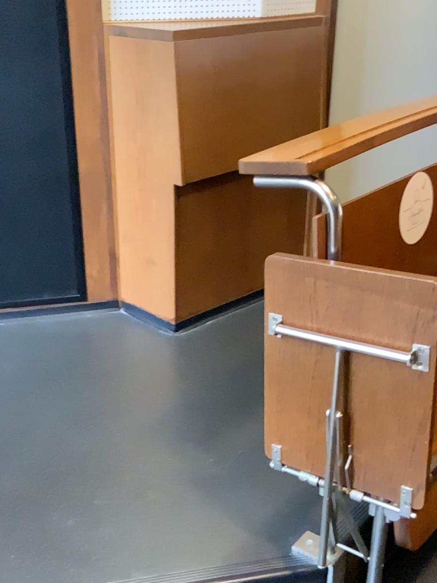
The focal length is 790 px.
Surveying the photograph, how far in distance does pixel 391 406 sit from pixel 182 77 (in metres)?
1.23

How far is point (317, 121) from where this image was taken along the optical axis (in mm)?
2666

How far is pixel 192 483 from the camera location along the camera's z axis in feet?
5.70

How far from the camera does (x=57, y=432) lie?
192 centimetres

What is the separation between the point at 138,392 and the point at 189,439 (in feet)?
0.89

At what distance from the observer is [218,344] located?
2368 mm

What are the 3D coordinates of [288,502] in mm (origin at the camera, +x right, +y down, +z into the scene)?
(149, 449, 1673)

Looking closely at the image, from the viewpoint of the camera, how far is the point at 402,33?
2945mm

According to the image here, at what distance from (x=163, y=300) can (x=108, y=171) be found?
0.43 metres

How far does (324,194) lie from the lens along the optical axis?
1.40m

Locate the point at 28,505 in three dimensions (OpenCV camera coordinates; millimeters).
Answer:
(-408, 460, 1657)

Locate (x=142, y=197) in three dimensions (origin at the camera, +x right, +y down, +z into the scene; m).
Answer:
(-0.23, -0.28, 2.38)

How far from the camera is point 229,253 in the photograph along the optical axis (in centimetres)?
255

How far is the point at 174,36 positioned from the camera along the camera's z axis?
2157 millimetres

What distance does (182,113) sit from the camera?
2.20 m
